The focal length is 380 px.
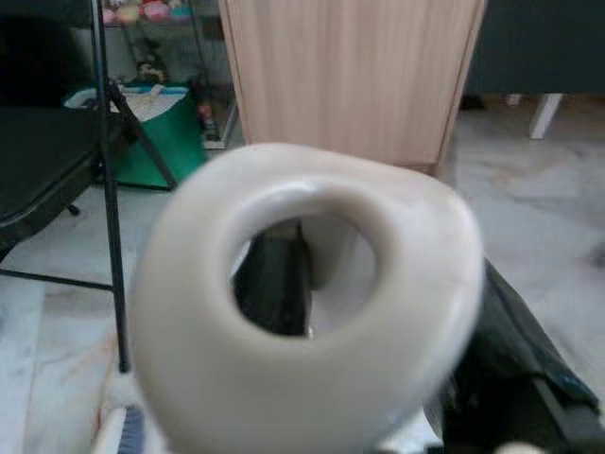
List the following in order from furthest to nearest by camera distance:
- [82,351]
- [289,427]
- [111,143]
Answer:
[82,351] → [111,143] → [289,427]

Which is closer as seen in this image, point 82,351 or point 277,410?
point 277,410

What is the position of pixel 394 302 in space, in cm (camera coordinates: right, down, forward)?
(1.9, 1.7, 7.9)

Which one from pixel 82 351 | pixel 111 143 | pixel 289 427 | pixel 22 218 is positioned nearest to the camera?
pixel 289 427

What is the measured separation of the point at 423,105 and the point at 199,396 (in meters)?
1.03

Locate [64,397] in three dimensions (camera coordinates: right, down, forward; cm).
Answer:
(-49.3, 36.5, 78.8)

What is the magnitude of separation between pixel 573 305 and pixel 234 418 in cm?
104.1

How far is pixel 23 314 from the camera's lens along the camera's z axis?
3.051ft

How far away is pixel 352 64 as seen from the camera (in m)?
0.92

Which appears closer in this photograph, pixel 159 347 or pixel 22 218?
pixel 159 347

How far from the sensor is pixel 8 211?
553 mm

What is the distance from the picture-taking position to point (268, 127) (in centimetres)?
105.9

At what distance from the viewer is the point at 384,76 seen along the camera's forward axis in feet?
3.07

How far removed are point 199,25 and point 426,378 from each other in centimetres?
126.4

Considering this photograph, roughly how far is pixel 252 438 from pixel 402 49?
967mm

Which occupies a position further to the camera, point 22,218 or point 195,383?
point 22,218

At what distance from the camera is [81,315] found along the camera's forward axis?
3.020ft

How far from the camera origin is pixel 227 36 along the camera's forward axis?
87.9 cm

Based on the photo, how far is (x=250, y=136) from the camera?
1080 mm

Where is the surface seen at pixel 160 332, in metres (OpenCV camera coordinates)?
(-0.027, 0.021, 0.072)

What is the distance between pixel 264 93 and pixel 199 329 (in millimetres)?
985

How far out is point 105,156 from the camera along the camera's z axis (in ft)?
2.21

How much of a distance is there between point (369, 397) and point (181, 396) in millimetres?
32
